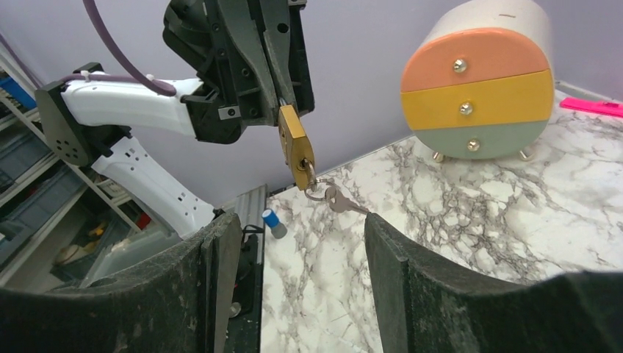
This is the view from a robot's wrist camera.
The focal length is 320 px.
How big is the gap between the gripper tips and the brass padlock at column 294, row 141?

3.8 centimeters

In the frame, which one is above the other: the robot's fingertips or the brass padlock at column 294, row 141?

the brass padlock at column 294, row 141

